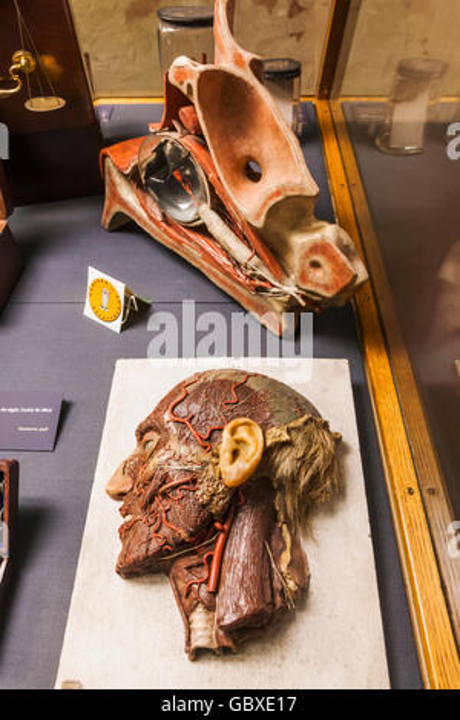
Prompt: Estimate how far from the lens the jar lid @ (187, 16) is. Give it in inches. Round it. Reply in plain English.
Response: Looks like 43 in.

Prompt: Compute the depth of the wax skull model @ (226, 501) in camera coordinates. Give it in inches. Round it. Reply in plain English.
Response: Its depth is about 24 in.

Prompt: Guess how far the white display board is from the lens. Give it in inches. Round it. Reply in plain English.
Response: Estimated at 25 in.

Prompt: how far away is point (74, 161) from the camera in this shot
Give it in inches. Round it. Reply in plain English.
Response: 42 in or so.

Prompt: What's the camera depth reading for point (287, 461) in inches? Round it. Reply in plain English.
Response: Close to 24 in.

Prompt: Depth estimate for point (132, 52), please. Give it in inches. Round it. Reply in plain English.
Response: It's about 55 in away.

